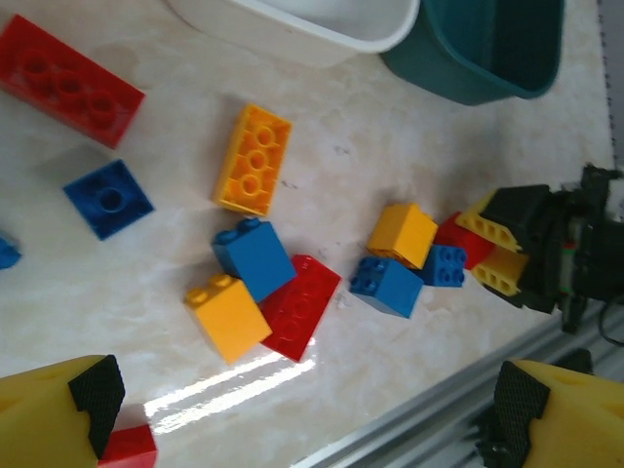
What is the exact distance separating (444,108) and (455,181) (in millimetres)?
67

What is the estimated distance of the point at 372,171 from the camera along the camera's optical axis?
307 millimetres

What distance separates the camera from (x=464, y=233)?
0.318m

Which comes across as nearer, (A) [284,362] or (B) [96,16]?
(B) [96,16]

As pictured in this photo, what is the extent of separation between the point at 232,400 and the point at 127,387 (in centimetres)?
6.6

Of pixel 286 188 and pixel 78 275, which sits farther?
pixel 286 188

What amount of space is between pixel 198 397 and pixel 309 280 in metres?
0.101

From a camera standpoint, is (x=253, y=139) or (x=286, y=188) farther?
(x=286, y=188)

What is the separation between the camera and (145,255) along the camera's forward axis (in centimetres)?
22.5

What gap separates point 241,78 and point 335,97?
7.5cm

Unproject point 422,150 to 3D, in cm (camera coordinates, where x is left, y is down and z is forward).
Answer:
(-10.2, -7.6, 33.4)

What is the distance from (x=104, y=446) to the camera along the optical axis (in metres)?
0.089

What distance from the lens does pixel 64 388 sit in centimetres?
7.4

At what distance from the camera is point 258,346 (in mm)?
259

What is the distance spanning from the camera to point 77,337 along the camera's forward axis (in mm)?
208

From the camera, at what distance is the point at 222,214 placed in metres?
0.248

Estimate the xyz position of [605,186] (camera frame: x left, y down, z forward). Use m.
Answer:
(-0.204, -0.034, 0.257)
